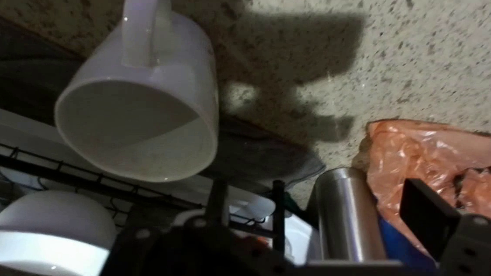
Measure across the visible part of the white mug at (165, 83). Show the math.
Actual size ~ 13.5 cm
Opposite edges: (107, 171), (202, 29)
Apparent size = sqrt((202 - 107)**2 + (171 - 29)**2) = 171 px
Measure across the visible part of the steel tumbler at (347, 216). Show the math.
Actual size ~ 7.1 cm
Opposite edges: (319, 223), (376, 210)
Apparent size = sqrt((376 - 319)**2 + (223 - 210)**2) = 58 px
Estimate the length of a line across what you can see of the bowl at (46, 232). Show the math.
Actual size ~ 9.2 cm
Opposite edges: (37, 273), (51, 191)
Apparent size = sqrt((51 - 37)**2 + (273 - 191)**2) = 83 px
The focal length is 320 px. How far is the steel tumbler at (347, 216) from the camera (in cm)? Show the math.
Distance from the camera = focal length * actual size / apparent size = 320 * 7.1 / 58 = 39.2 cm
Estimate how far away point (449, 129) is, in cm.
34.7
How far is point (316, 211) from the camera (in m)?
0.479
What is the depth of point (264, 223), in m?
0.428
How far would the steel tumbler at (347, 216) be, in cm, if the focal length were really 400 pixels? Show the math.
Distance from the camera = focal length * actual size / apparent size = 400 * 7.1 / 58 = 49.0 cm
